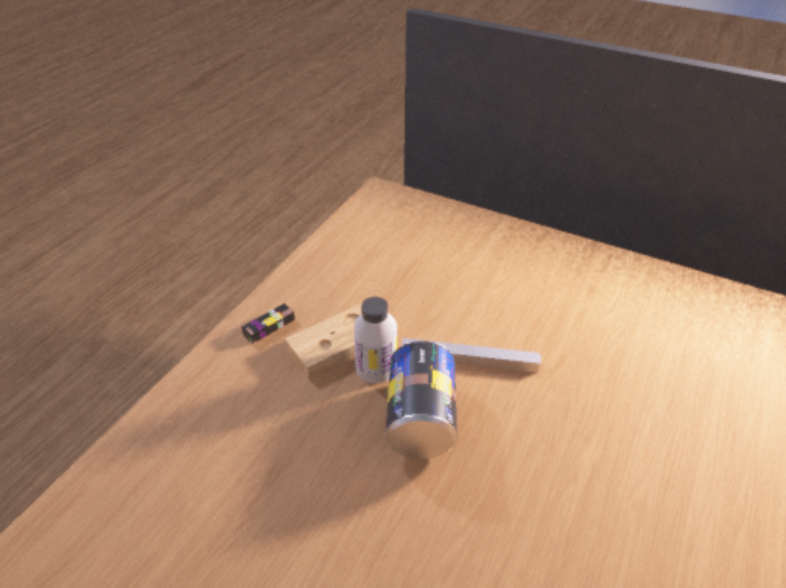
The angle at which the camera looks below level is 42°.
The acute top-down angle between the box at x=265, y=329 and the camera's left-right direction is 42°.
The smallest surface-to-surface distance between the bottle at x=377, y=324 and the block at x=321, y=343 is 0.006 m.
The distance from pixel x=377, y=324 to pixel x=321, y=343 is 0.109 m.
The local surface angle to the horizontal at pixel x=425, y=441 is 90°.
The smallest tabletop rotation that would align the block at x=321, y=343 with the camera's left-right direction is 35°.
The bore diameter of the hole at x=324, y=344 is 0.019 m.
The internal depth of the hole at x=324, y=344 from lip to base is 0.005 m.
